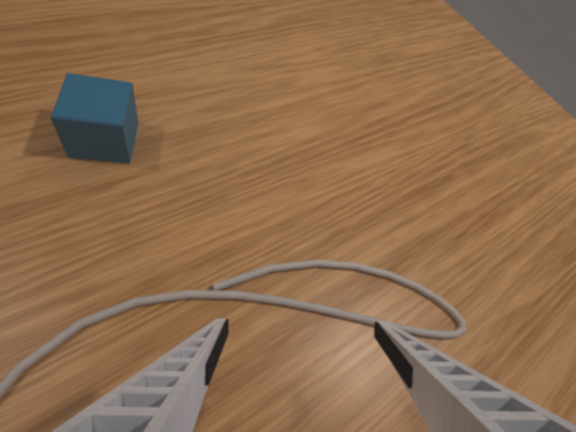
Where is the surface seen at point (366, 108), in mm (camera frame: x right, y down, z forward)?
(90, -123, 404)

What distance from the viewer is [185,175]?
300 millimetres

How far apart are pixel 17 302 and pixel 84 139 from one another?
121 mm

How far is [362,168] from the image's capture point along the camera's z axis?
1.167 feet

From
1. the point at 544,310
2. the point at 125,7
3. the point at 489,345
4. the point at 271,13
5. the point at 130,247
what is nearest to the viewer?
the point at 130,247

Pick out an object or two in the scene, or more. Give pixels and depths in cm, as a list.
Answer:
- cube [96,118]: 25.1 cm

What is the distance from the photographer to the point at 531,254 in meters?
0.356

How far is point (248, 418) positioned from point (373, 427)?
3.38 inches

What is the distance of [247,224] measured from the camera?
29.2 centimetres

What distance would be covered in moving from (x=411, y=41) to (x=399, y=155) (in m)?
0.226

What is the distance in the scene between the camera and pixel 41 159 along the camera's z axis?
275 millimetres

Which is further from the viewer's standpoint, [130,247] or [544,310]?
[544,310]

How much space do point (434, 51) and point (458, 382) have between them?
0.522 meters

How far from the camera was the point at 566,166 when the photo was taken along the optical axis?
44.5 centimetres

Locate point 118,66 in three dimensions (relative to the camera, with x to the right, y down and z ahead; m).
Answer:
(-0.164, -0.145, 0.342)

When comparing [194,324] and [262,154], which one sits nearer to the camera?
[194,324]

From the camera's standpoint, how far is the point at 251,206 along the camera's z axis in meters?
0.302

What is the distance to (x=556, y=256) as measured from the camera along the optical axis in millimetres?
363
